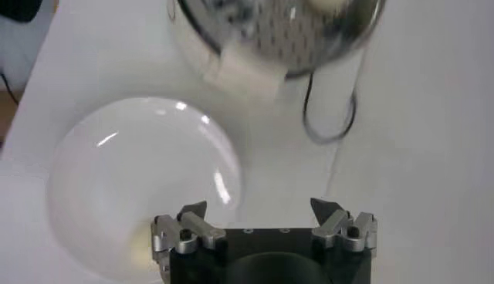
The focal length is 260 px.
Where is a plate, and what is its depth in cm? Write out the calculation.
Location: (116, 194)
Endpoints: (62, 244), (216, 122)
Span in pixels = √((216 - 62)² + (244 - 122)²) = 196 px
Physical span ≈ 31.4 cm
Depth = focal length · physical span / span in pixels = 260 · 31.4 / 196 = 41.7 cm
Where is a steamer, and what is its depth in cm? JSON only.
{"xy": [270, 31], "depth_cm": 36.8}
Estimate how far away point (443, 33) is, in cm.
69.8
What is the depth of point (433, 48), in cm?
68.4
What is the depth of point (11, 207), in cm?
38.1
